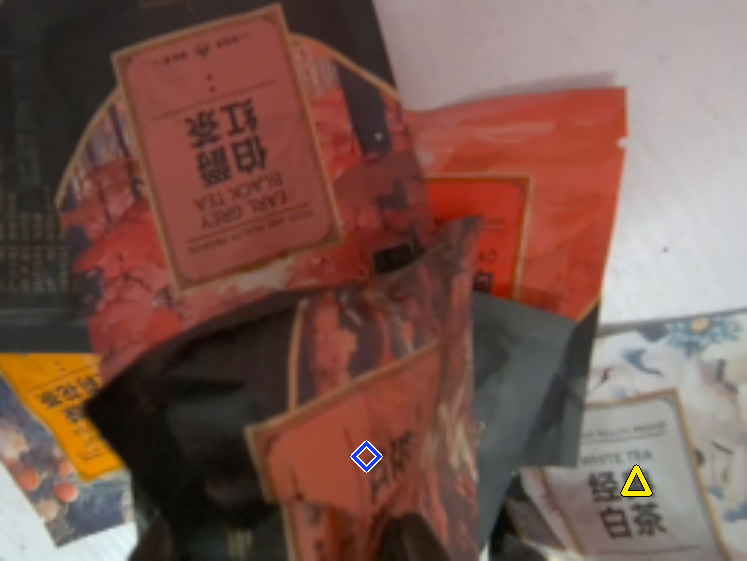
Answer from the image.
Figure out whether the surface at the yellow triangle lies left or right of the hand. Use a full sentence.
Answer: The lateral correction needed for the surface at the yellow triangle is to the right.
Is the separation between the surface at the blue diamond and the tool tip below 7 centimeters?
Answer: Yes
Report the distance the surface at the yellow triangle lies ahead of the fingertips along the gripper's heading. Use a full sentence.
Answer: The remaining forward travel before the fingers are even with the surface at the yellow triangle is 3.8 centimeters.
